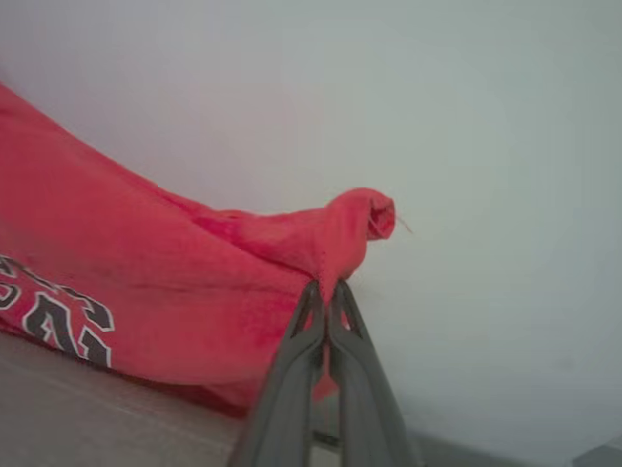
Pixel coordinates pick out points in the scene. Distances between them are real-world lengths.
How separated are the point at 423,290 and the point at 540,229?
7.5 cm

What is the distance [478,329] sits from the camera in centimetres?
21.5

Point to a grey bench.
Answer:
(7, 402)

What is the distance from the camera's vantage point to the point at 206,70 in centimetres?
15.8

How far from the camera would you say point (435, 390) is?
26.7cm

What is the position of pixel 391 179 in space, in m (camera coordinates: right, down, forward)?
(0.042, -0.028, 0.165)

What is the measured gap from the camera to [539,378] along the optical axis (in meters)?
0.23

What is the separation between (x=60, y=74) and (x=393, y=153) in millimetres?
182

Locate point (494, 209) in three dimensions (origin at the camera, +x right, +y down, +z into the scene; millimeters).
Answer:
(95, -13, 162)

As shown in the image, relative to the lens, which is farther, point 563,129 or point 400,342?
point 400,342

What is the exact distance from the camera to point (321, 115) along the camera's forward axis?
0.16 m

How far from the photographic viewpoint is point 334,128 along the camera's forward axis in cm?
15.9

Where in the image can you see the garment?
(104, 259)

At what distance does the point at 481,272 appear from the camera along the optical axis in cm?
18.7

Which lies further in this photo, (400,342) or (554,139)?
(400,342)

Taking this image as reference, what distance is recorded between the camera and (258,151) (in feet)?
0.56

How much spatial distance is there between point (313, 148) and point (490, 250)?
11.4 centimetres

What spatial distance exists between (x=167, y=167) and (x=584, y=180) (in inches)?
8.63
